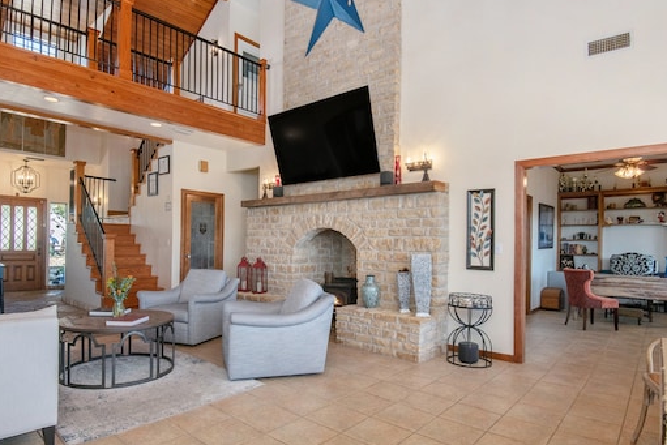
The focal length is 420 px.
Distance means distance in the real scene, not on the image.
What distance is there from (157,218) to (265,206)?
2.26 meters

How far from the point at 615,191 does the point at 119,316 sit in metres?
9.08

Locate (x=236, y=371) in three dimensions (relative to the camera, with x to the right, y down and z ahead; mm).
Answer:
(-898, 1379, 3823)

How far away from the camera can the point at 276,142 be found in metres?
6.71

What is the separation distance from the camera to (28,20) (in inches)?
365

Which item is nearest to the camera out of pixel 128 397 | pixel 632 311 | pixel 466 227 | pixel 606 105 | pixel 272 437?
pixel 272 437

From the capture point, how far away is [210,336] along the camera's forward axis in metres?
5.19

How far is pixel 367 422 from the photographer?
3086mm

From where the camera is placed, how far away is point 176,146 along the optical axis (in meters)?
7.12

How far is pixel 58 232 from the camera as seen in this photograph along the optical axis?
10487 mm

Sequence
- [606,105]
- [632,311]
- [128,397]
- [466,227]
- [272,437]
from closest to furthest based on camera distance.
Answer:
[272,437] < [128,397] < [606,105] < [466,227] < [632,311]

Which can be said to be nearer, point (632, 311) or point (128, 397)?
point (128, 397)

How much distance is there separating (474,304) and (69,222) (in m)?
7.71

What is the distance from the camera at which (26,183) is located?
9771mm

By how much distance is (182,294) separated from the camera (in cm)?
545

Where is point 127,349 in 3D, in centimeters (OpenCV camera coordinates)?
(-245, 150, 485)

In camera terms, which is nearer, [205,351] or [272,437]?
[272,437]

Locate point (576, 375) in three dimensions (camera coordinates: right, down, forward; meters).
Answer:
(2.45, 1.55, 4.34)

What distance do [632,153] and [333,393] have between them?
3.57m

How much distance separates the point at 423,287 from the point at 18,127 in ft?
31.5

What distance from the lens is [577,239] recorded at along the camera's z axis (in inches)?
357

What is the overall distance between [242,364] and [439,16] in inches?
183
